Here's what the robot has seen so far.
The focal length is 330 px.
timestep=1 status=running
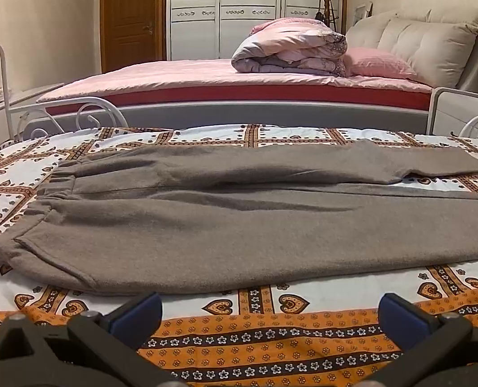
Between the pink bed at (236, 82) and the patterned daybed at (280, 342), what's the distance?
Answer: 126.8 centimeters
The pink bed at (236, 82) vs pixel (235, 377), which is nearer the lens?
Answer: Pixel (235, 377)
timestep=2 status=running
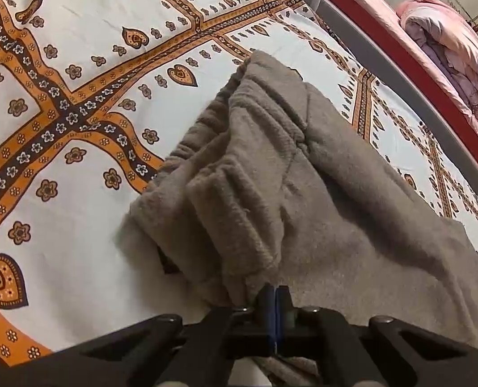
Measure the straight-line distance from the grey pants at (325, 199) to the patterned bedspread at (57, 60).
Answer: 18.9 centimeters
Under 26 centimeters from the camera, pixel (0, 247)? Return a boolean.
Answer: True
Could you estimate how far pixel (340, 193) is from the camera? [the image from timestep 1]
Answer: 46.3 centimeters
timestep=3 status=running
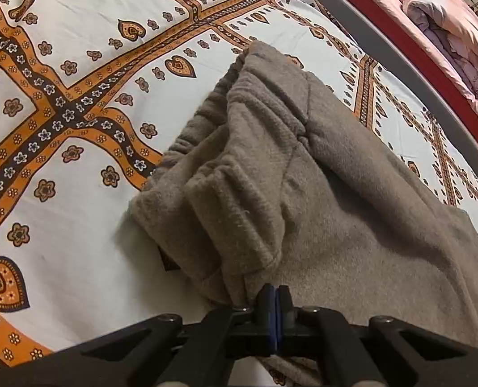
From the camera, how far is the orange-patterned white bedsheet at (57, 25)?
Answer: 18.5 centimeters
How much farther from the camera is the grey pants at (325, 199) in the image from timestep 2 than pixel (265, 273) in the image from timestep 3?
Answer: 4.3 centimeters
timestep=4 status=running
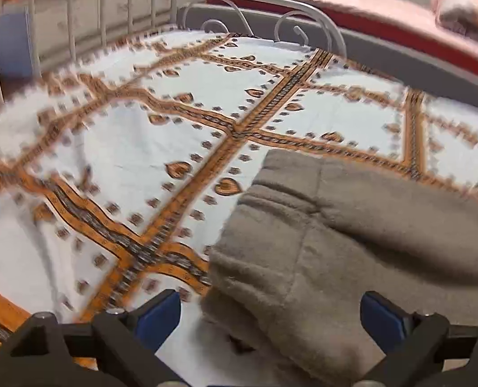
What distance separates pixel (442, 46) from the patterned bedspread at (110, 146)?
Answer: 113.8 centimeters
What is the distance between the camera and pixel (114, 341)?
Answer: 7.7 centimeters
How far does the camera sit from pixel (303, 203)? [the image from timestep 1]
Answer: 43.1 centimeters
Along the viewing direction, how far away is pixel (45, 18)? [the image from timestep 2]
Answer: 18.3 centimeters
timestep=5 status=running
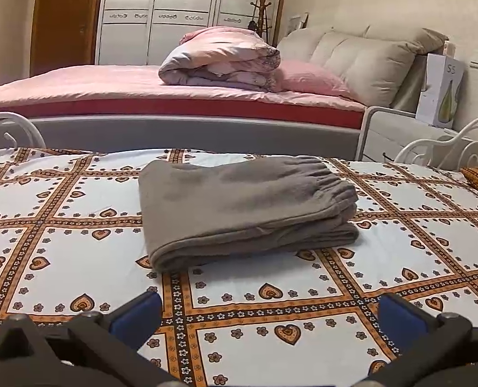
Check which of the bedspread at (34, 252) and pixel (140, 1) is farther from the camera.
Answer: Pixel (140, 1)
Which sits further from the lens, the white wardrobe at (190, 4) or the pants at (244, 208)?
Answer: The white wardrobe
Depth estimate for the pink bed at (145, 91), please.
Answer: 126.9 centimeters
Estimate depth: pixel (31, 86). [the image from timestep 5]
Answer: 137.5 centimeters
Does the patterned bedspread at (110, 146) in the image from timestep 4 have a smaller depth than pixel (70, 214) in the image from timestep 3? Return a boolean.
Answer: False
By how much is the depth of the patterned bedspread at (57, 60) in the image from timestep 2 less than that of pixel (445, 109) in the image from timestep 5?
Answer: 110.8 centimeters
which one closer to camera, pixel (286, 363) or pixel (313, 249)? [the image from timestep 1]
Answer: Pixel (286, 363)
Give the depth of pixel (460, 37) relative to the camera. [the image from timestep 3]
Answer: 103.4 centimeters
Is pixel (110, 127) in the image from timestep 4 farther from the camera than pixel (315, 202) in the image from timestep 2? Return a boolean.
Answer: True
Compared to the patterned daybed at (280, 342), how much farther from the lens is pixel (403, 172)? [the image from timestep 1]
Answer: 28.3 centimeters
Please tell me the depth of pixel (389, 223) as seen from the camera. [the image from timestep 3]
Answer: 21.6 centimeters
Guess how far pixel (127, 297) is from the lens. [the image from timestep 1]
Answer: 28.9 centimeters
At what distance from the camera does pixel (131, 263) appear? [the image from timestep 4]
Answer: 23.4 centimeters
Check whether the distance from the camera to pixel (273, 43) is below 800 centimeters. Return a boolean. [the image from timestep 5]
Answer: True
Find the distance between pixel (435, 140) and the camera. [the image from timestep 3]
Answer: 53.6 centimeters
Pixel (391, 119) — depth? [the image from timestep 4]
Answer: 43.4 centimeters
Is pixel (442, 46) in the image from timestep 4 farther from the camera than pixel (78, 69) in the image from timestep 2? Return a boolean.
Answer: True
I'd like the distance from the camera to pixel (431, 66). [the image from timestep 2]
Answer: 105.9 centimeters
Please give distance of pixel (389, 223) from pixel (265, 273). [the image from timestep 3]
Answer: 11.7 centimeters
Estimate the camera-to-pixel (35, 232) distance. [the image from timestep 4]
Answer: 23.8 centimeters
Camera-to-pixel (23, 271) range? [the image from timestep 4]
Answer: 21.4 centimeters
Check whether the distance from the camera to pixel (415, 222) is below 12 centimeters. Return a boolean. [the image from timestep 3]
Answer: False
